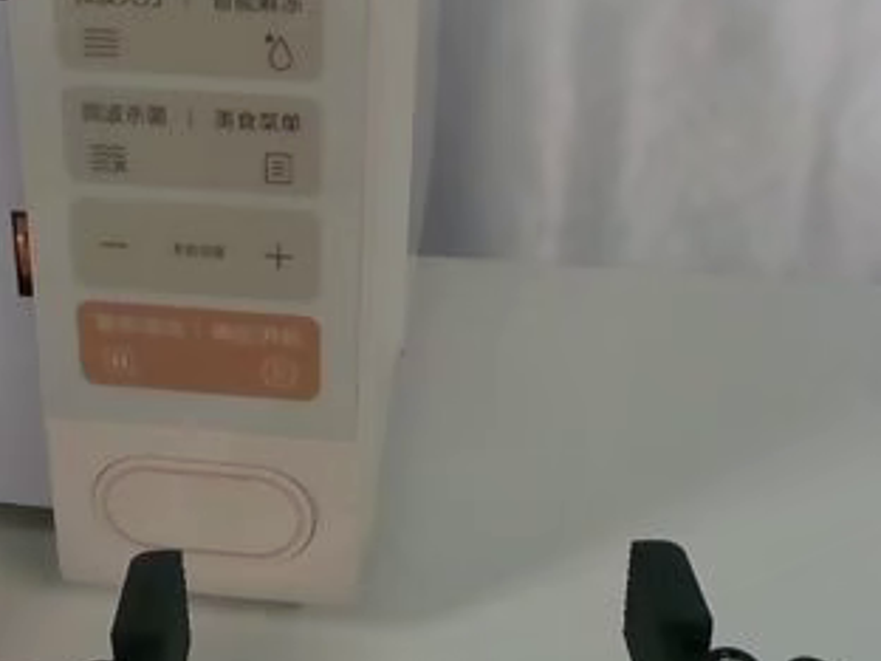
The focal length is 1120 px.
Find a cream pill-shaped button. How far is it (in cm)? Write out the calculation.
Position in the image: (165, 501)
Edges: (93, 496), (315, 519)
Apparent size = sqrt((315 - 93)^2 + (519 - 496)^2) = 223 px
Real size: about 5.8 cm
Depth = focal length * real size / apparent size = 1120 * 5.8 / 223 = 29.1 cm
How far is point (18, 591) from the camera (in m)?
0.312
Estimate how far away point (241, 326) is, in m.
0.264
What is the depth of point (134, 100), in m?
0.246
